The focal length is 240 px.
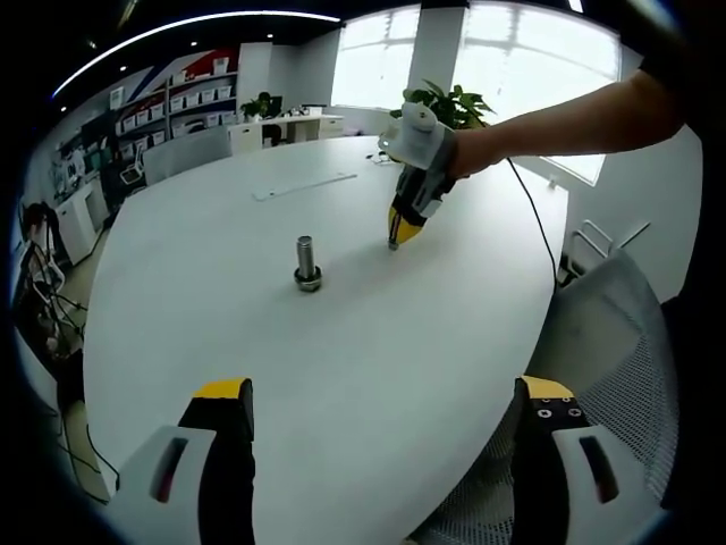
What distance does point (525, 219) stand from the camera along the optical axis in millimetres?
588

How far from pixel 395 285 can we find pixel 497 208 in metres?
0.487

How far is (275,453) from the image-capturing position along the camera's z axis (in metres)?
0.143

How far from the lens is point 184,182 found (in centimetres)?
59.2

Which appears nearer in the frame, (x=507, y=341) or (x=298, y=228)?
(x=507, y=341)

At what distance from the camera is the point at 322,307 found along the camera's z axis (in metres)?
0.270

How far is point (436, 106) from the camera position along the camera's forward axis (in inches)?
26.82

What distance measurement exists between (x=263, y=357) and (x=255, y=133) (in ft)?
9.002

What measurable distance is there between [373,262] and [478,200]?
18.16 inches

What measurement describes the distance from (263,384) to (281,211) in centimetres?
34.9

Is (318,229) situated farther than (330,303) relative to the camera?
Yes

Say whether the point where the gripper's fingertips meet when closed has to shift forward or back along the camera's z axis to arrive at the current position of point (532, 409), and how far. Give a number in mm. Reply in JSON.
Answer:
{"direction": "back", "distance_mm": 44}

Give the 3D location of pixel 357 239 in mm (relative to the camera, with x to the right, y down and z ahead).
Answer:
(-32, -64, 387)

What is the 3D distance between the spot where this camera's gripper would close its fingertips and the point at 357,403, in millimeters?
94

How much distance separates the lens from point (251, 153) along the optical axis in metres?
0.855

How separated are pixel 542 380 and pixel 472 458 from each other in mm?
124

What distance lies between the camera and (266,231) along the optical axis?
1.248 ft

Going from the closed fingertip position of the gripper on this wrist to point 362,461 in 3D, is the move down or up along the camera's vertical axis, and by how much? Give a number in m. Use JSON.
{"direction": "down", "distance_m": 0.087}

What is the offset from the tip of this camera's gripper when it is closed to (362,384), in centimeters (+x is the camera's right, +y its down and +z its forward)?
(-1.8, 3.9, 9.0)

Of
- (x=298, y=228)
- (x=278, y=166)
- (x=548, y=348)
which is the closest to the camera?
(x=548, y=348)

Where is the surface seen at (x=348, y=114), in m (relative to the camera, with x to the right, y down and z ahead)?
(-0.419, -2.372, 2.880)

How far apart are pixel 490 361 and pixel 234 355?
0.897ft

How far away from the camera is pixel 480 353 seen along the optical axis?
0.797 ft

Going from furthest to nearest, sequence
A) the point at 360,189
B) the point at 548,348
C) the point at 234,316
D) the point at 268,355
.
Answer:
1. the point at 360,189
2. the point at 548,348
3. the point at 234,316
4. the point at 268,355

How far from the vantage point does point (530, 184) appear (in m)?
1.023

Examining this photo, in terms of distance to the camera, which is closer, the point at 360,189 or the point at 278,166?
the point at 360,189

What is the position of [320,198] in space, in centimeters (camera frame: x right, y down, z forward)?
(-12.6, -17.6, 50.0)
